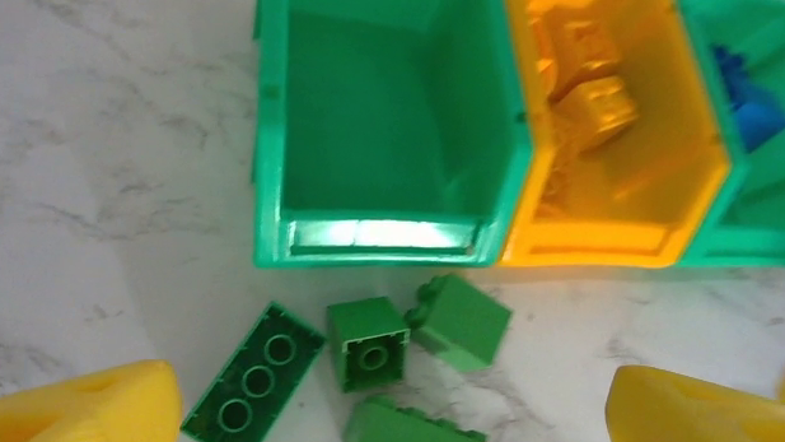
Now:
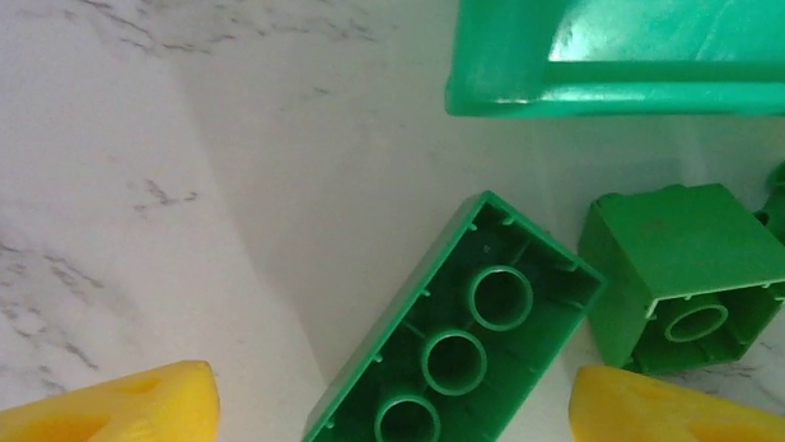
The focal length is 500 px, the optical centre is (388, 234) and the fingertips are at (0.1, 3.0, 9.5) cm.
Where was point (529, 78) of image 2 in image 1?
[284, 252]
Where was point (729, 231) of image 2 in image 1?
[381, 312]
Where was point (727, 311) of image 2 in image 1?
[386, 351]
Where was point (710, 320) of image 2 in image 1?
[380, 356]
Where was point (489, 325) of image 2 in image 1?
[275, 362]
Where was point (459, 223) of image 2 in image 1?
[260, 315]
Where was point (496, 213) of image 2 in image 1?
[277, 310]
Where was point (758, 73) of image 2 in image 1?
[382, 249]
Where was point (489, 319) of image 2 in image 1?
[275, 359]
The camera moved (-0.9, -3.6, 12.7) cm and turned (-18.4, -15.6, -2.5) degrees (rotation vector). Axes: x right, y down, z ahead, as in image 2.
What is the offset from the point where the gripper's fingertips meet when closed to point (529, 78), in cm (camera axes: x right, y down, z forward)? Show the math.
Same point in image 1: (284, 252)
Lens distortion: small
Without the rotation = (284, 252) rotated by (18.4, 15.6, 2.5) degrees = (424, 86)
Parallax in x = 424 - 529 = -105 px
Pixels from centre = 424 - 388 = 36 px
Depth = (focal length · move right - pixels from centre · move ahead) / parallax = (500 · (-0.9) - 36 · 12.7) / (-105) = (-450 - 457.2) / (-105) = -907.2 / (-105) = 8.6 cm
Right of the camera = (x - centre x) · depth / focal length = (529 - 388) · 8.6 / 500 = 2.4 cm
Down from the camera = (y - centre y) · depth / focal length = (78 - 234) · 8.6 / 500 = -2.7 cm
From the fingertips = (right, down, depth) - fingertips = (2.4, -2.7, 8.6) - (0.1, 3.0, 9.5) = (2.3, -5.7, -0.9) cm
Would the fingertips close on that exact spot? no
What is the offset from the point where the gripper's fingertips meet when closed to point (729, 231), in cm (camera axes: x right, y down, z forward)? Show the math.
Same point in image 1: (381, 312)
Lens distortion: small
Without the rotation = (381, 312) rotated by (18.4, 15.6, 2.5) degrees = (521, 152)
Parallax in x = 521 - 729 = -208 px
Pixels from centre = 521 - 388 = 133 px
Depth = (focal length · move right - pixels from centre · move ahead) / parallax = (500 · (-0.9) - 133 · 12.7) / (-208) = (-450 - 1689.1) / (-208) = -2139.1 / (-208) = 10.3 cm
Right of the camera = (x - centre x) · depth / focal length = (729 - 388) · 10.3 / 500 = 7.0 cm
Down from the camera = (y - centre y) · depth / focal length = (231 - 234) · 10.3 / 500 = -0.1 cm
From the fingertips = (right, down, depth) - fingertips = (7.0, -0.1, 10.3) - (0.1, 3.0, 9.5) = (6.9, -3.1, 0.8) cm
Would the fingertips close on that exact spot? no
